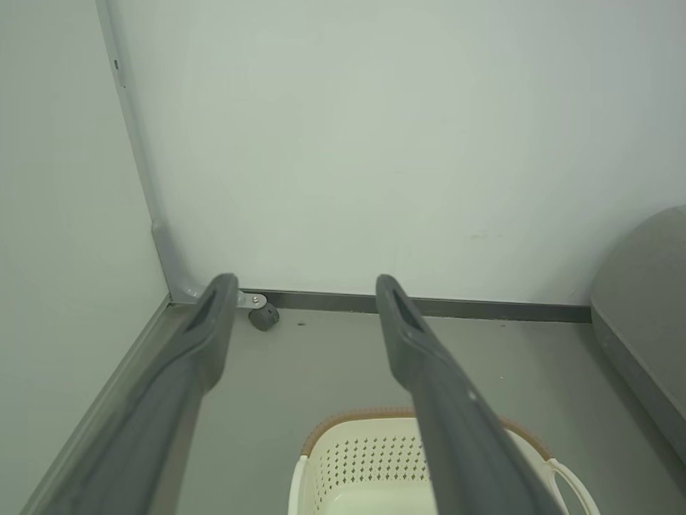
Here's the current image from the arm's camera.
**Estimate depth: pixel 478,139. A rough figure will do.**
approximately 0.62 meters

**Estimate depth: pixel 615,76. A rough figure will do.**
approximately 0.56 meters

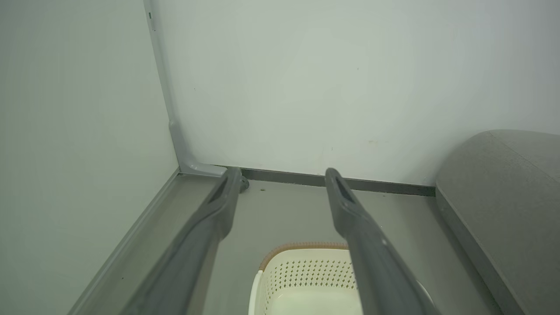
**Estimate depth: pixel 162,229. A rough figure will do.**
approximately 0.61 meters

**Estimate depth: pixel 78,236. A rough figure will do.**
approximately 0.38 meters

